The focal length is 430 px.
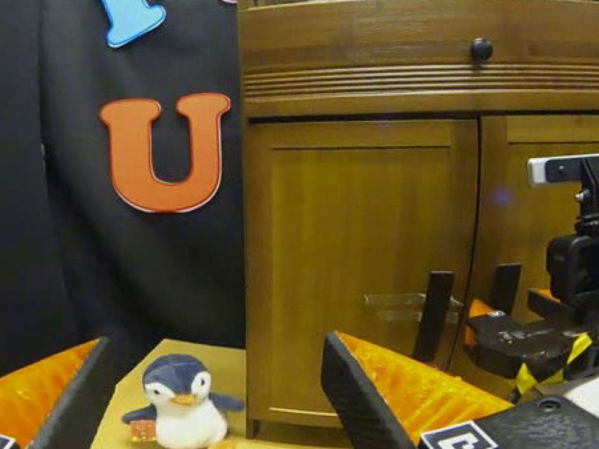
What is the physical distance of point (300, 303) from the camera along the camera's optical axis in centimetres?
52.0

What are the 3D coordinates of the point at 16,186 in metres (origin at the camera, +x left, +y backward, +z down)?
(0.599, -0.760, -0.072)

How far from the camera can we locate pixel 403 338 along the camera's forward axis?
509 millimetres

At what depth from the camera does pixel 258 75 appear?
443 mm

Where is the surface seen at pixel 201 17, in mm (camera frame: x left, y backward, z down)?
(207, -817, -516)

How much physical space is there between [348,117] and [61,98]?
2.422ft

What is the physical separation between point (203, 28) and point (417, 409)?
3.059 ft

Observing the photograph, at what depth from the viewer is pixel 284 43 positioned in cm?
43.2

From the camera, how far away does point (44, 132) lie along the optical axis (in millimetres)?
847

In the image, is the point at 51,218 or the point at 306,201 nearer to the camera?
the point at 306,201

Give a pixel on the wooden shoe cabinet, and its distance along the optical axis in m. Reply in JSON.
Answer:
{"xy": [444, 71], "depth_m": 0.411}

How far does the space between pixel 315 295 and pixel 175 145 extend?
55.3 centimetres

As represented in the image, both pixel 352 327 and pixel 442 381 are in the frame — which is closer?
pixel 442 381

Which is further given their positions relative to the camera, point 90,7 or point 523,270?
point 90,7

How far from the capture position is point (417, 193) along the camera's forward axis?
45.7 centimetres

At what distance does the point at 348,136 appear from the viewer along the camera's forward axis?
1.480 feet

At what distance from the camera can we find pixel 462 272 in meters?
0.47

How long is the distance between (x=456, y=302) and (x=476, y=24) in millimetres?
356

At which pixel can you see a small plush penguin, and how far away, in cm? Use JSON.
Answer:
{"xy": [183, 408], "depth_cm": 54.6}
